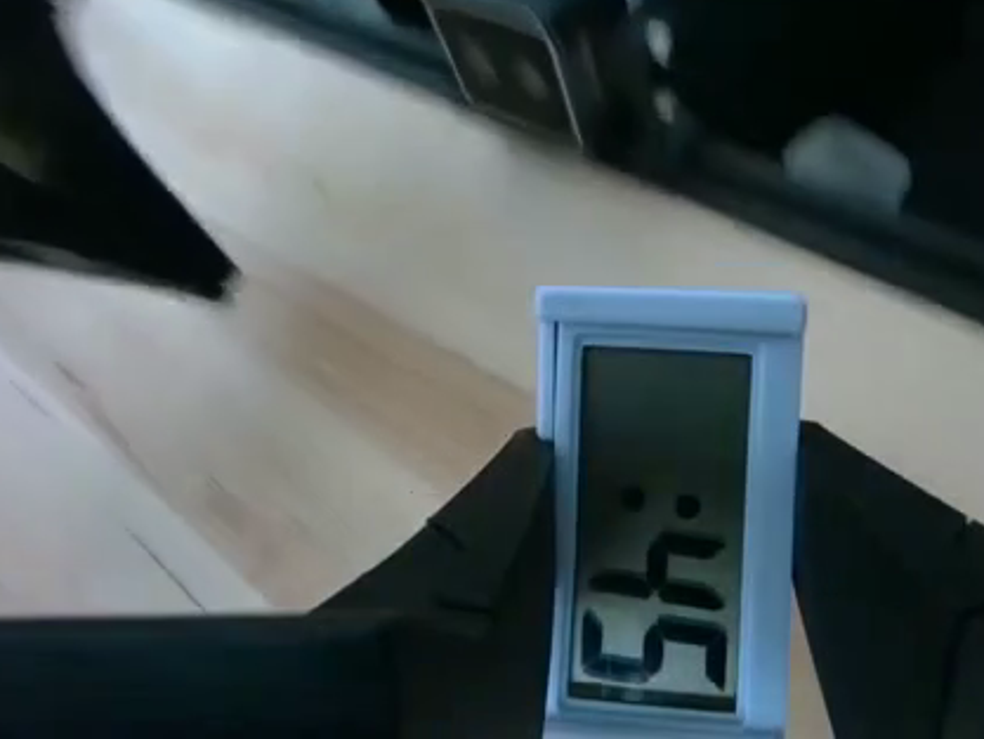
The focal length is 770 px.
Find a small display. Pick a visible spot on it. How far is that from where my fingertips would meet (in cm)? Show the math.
Where the fingertips would meet: pixel (679, 455), depth ≈ 11.0 cm
Small display: pixel (661, 447), depth ≈ 9.4 cm
Forward = object depth - fingertip depth = 9.4 - 11.0 = -1.6 cm
Right of the fingertips ≈ -0.4 cm
Down from the fingertips ≈ -0.4 cm
Straight-line distance = sqrt(forward^2 + right^2 + down^2) = sqrt((-1.6)^2 + (-0.4)^2 + (-0.4)^2) = 1.7 cm
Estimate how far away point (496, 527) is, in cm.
7.3
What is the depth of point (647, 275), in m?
0.20
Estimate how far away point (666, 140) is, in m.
0.21
